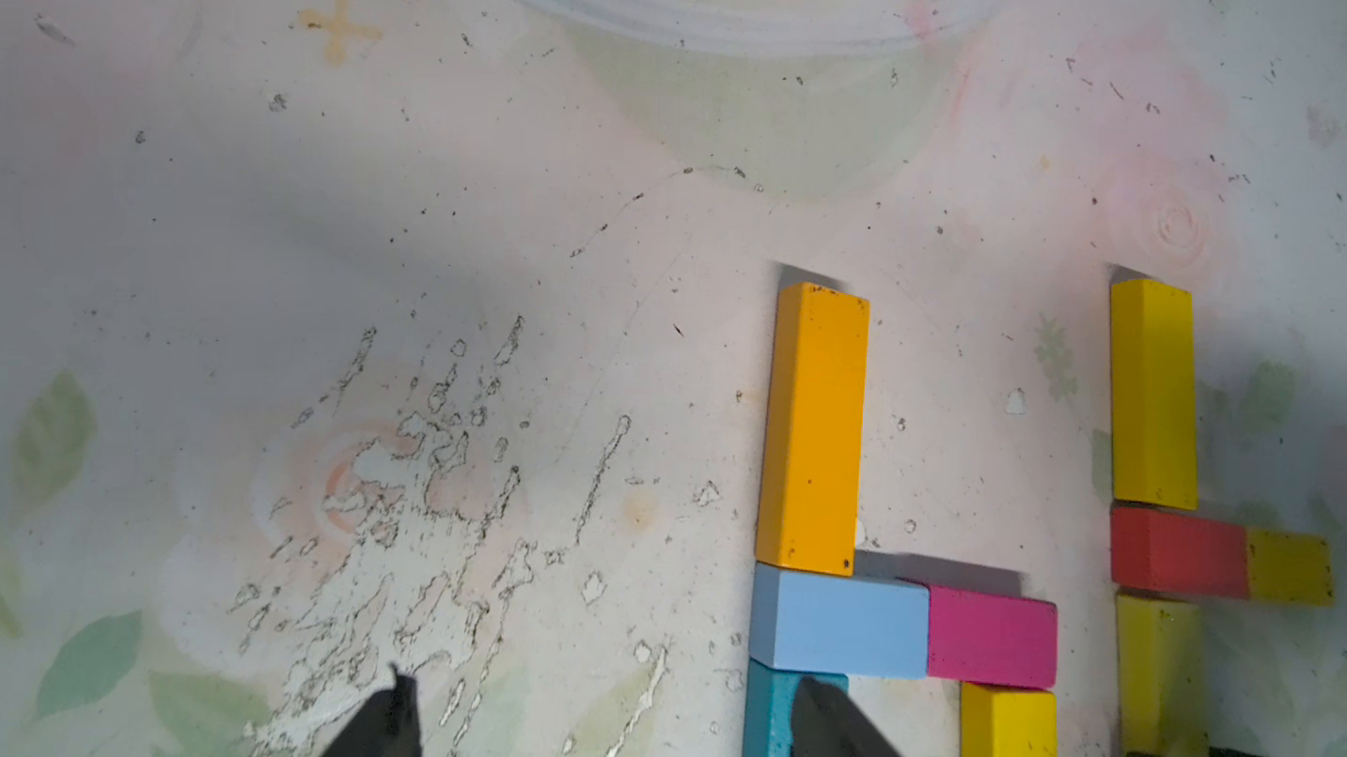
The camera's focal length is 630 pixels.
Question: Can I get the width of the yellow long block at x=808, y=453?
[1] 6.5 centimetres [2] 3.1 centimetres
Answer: 2

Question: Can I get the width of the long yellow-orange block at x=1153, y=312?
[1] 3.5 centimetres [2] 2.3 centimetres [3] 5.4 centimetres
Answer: 1

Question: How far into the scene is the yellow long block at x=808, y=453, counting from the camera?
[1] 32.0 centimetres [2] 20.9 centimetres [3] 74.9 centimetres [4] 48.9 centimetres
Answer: 2

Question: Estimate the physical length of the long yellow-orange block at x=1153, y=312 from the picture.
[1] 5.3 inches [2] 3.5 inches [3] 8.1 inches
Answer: 2

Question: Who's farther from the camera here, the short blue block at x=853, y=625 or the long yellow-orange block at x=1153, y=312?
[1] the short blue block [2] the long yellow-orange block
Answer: 2

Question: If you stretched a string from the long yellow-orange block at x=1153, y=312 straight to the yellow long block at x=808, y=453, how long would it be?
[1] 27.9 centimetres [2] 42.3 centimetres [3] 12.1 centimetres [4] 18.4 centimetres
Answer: 4

